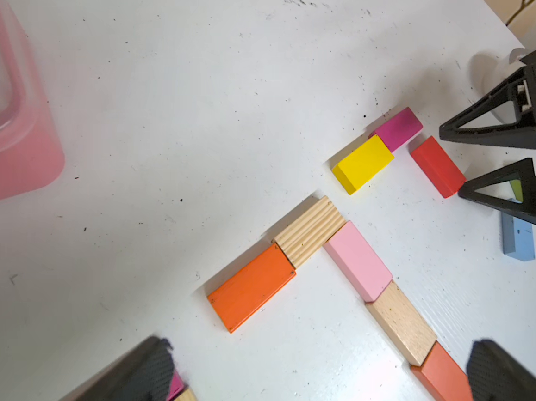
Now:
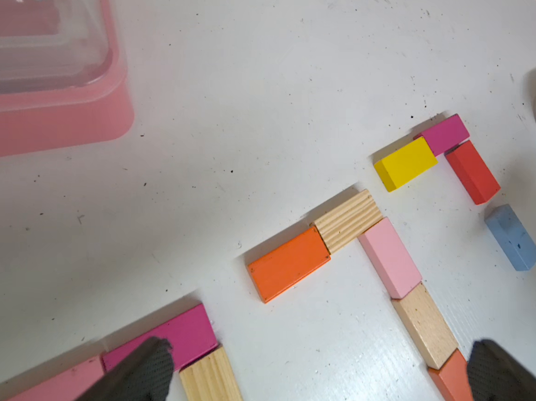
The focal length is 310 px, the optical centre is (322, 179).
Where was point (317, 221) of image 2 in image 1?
[278, 237]
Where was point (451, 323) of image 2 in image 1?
[427, 316]
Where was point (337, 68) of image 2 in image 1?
[282, 78]
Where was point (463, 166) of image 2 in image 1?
[422, 156]
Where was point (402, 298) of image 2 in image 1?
[374, 300]
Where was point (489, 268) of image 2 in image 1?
[459, 254]
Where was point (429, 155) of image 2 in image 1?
[385, 152]
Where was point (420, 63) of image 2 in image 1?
[367, 61]
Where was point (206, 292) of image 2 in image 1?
[165, 333]
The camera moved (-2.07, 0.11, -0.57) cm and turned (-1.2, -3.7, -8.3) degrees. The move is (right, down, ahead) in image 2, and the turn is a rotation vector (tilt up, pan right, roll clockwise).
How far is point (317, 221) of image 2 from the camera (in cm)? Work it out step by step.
In image 1: (278, 237)
Lens distortion: small
Corrected for the turn = (278, 237) rotated by (1.2, 3.7, 8.3) degrees = (291, 224)
Disparity in x = 291 - 317 = -26 px
Pixels from centre = 291 - 322 = -31 px
Depth = (focal length × move right - pixels from centre × move ahead) / disparity = (310 × (-2.07) - (-31) × (-0.57)) / (-26) = (-641.7 - 17.67) / (-26) = -659.37 / (-26) = 25.4 cm
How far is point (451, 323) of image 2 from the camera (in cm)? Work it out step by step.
In image 1: (427, 316)
Lens distortion: small, but non-square pixels can throw off triangulation
Depth ≈ 28.1 cm
